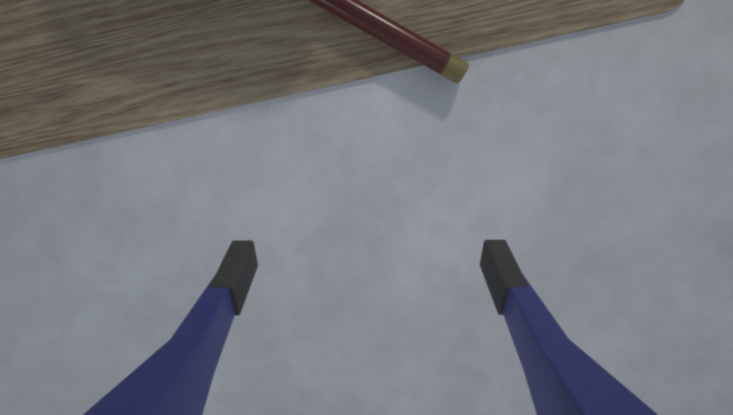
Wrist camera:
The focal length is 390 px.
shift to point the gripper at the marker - right: 1.6cm, up: 5.4cm
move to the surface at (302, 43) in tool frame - left: 4.0cm, up: 4.9cm, forward: 14.0cm
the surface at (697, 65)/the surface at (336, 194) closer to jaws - the surface at (336, 194)
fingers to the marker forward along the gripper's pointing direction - 12.8cm
